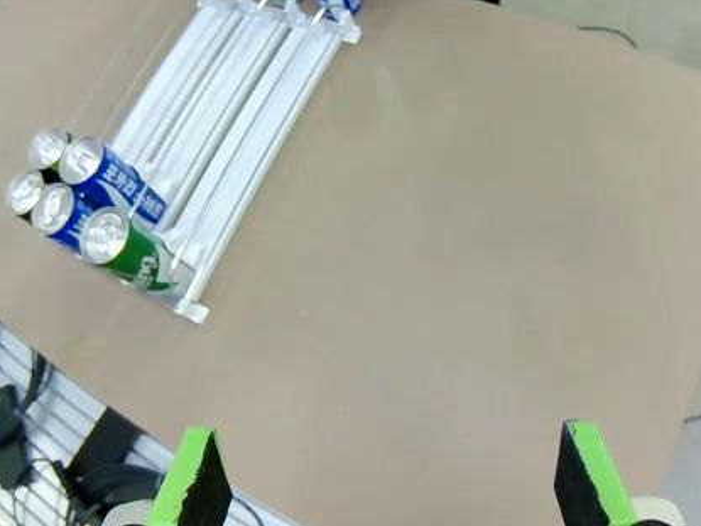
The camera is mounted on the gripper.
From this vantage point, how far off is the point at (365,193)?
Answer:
62.3 cm
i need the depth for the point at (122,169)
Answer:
58.0 cm
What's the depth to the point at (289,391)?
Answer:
57.9 cm
